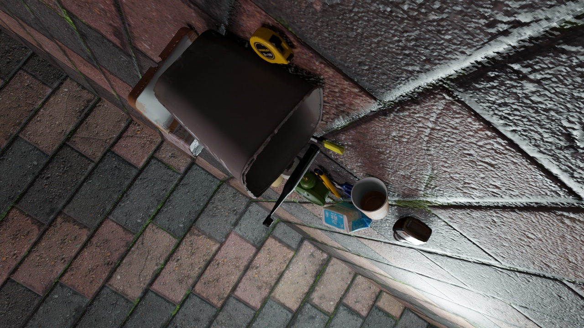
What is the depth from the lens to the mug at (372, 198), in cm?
93.9
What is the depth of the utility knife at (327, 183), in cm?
112.4
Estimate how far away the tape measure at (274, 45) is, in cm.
59.6
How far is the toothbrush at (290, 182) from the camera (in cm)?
93.1
